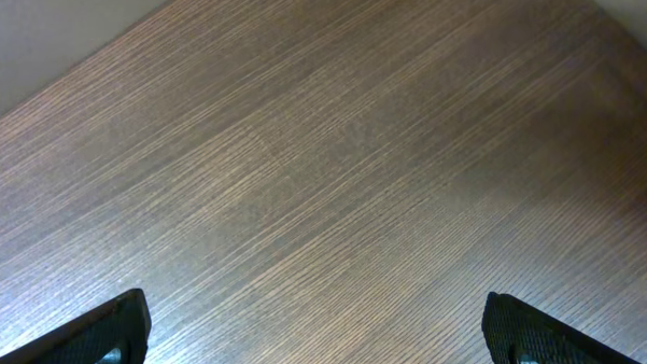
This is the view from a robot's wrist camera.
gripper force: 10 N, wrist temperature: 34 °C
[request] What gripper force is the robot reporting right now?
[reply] The gripper force is 10 N.
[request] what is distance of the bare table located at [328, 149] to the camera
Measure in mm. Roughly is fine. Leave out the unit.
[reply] 295
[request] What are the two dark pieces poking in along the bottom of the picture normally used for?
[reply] gripping and holding things
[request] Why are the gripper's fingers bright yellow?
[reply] They're black, not yellow.
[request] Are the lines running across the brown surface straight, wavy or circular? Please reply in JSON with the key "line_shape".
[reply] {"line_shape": "straight"}
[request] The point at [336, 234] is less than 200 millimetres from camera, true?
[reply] no
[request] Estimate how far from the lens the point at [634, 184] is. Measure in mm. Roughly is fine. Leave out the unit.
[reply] 286
